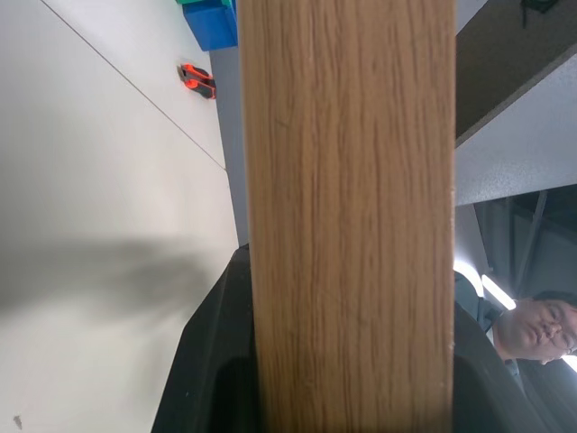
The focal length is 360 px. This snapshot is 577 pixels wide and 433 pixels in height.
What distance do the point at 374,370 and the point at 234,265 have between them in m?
0.037

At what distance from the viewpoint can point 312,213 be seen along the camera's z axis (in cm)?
5.3

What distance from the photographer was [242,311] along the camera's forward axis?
0.066 metres

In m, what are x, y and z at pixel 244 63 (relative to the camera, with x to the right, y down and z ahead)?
(-0.007, -0.024, 0.054)

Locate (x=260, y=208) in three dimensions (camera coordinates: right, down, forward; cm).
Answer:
(-0.4, -0.1, 5.4)

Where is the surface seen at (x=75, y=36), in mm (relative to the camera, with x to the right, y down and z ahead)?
(-169, -144, 278)

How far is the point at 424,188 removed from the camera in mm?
53

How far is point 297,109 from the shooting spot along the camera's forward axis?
2.08 inches

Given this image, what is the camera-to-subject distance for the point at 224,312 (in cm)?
6.6

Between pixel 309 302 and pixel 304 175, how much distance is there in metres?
0.019

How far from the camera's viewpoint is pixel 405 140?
0.173 ft

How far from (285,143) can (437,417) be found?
0.159ft

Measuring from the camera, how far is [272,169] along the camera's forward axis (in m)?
0.054

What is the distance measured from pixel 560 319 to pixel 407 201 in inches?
40.98

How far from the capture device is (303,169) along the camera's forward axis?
5.3cm

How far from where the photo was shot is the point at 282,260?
0.177ft
